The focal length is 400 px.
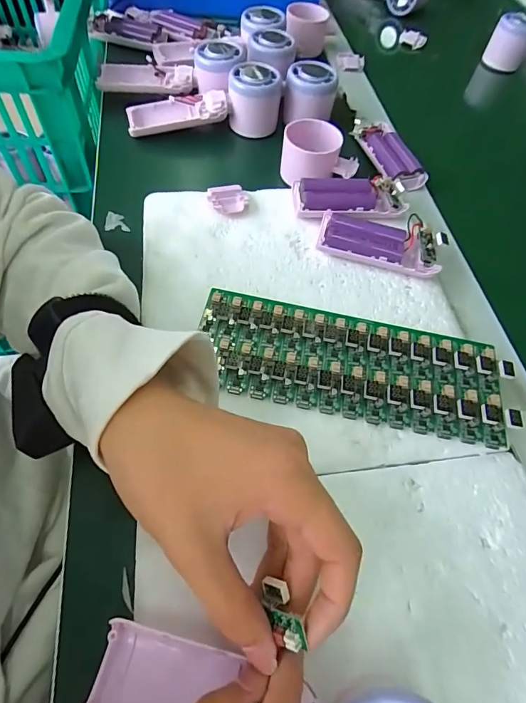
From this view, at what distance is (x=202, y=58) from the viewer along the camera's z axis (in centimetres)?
43.2

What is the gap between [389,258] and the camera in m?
0.33

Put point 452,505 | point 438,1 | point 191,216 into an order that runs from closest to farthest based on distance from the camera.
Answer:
point 452,505 < point 191,216 < point 438,1

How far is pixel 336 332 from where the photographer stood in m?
0.30

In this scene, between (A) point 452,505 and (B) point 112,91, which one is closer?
(A) point 452,505

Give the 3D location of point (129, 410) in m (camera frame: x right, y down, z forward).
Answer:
(-0.061, 0.027, 0.185)

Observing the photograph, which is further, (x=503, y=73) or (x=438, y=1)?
(x=438, y=1)

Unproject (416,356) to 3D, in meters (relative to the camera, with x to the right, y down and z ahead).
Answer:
(0.110, 0.003, 0.287)

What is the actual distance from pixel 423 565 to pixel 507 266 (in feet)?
1.85

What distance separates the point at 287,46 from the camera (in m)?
0.45

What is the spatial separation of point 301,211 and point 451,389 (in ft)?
0.65

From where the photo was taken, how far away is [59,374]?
0.699 feet

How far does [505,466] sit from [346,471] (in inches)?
4.16

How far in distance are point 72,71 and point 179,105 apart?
117 mm

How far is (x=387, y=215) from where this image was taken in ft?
1.20

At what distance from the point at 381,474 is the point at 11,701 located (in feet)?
0.94

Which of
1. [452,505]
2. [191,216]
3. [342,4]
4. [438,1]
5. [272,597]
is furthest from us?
[438,1]

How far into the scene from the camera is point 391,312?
321 mm

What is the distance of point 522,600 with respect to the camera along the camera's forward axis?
22.8 centimetres

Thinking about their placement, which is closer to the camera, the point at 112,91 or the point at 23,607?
the point at 23,607

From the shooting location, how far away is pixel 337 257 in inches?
13.58

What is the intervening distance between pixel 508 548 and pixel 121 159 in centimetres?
55.3

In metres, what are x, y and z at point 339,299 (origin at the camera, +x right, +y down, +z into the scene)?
(0.062, -0.042, 0.327)
